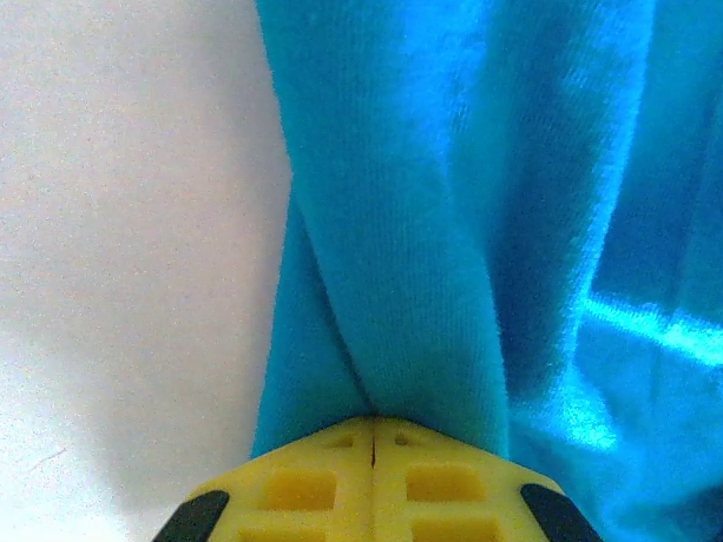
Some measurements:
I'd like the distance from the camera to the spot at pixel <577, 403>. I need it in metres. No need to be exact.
That's 0.10 metres.
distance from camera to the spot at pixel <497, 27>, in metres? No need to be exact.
Roughly 0.07 metres from the viewpoint.
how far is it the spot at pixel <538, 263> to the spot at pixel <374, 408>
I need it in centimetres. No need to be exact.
Straight line: 4 centimetres.
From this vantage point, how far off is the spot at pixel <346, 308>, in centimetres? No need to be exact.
I'd estimate 8 centimetres.
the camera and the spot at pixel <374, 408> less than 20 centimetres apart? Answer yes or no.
Yes.
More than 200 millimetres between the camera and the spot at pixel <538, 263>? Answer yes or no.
No.
